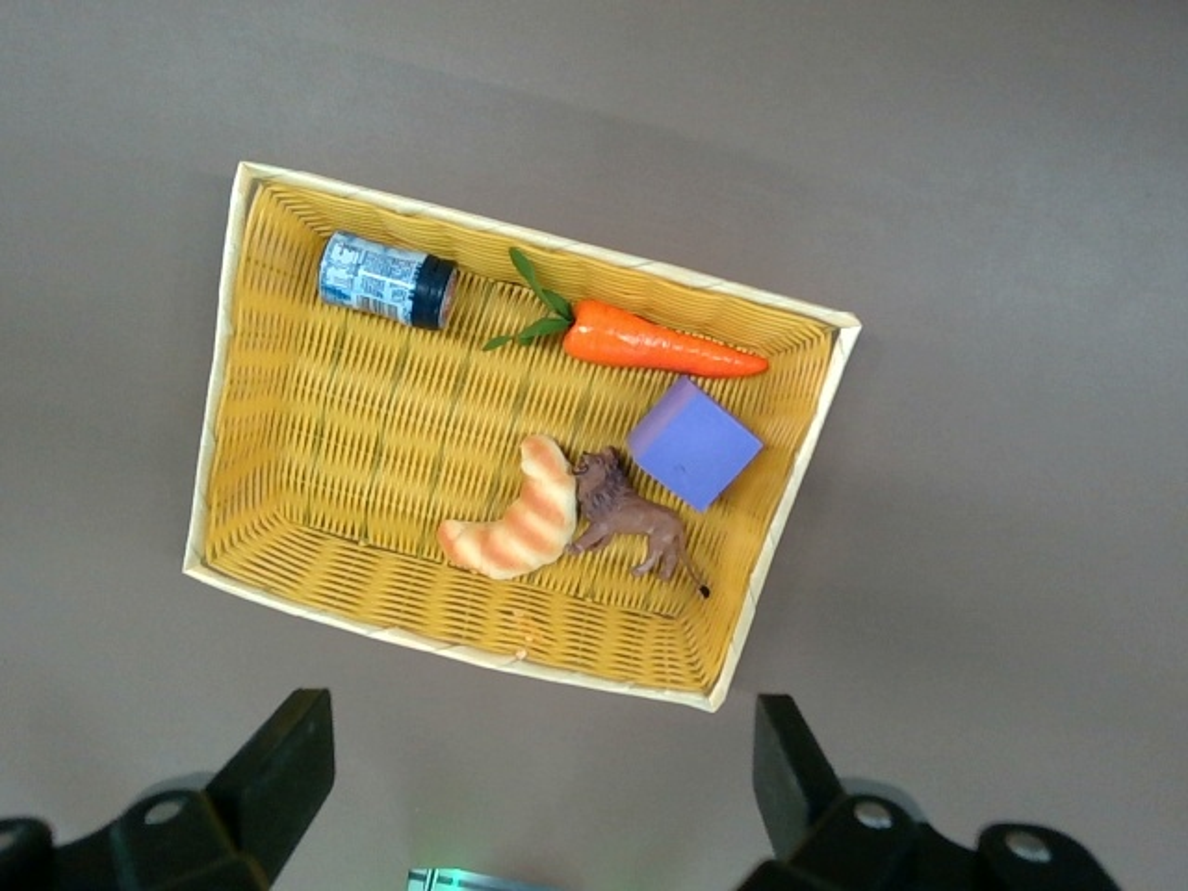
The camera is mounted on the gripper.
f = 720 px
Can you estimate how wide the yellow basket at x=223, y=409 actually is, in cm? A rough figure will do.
It's about 38cm across.

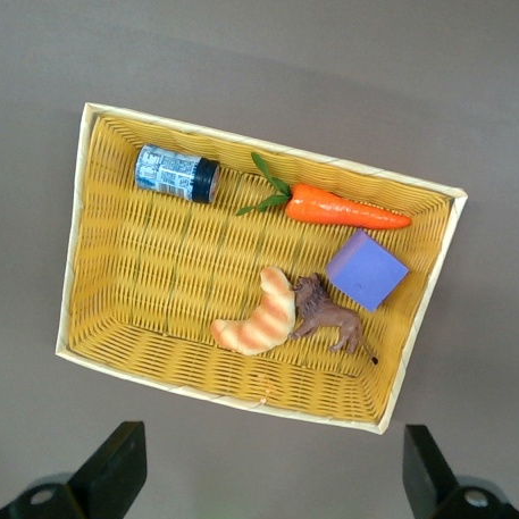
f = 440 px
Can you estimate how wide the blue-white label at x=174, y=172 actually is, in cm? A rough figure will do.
It's about 4cm across.

